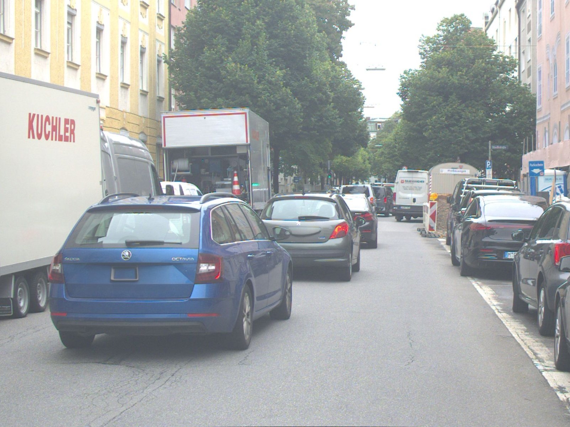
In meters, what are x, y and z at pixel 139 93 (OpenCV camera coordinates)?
(-5.98, -4.89, 50.29)

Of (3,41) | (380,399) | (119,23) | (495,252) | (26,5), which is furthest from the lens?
(119,23)

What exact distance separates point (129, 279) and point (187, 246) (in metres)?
0.58

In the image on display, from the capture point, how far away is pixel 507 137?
6743 cm

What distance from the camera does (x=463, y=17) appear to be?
231 feet

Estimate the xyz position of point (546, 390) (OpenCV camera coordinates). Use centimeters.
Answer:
(207, 139, 961)

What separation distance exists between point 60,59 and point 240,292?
29.9 metres

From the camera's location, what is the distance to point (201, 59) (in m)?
53.4

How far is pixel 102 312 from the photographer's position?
33.8 ft

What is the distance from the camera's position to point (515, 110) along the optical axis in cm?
6737

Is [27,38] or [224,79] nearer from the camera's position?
[27,38]

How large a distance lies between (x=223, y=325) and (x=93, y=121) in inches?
290

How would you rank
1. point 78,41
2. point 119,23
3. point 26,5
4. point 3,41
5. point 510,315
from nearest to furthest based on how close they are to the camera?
point 510,315
point 3,41
point 26,5
point 78,41
point 119,23

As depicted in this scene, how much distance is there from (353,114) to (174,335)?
55523mm

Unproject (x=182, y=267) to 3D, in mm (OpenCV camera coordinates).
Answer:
(-868, 453, 10315)

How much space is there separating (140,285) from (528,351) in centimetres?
393

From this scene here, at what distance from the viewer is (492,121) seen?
6696 cm

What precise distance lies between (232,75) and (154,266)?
42.5 meters

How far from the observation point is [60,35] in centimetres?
3930

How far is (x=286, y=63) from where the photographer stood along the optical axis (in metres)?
52.4

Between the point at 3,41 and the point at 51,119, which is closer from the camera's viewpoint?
the point at 51,119

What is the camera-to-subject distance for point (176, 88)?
58214 millimetres

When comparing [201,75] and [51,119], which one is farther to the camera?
[201,75]
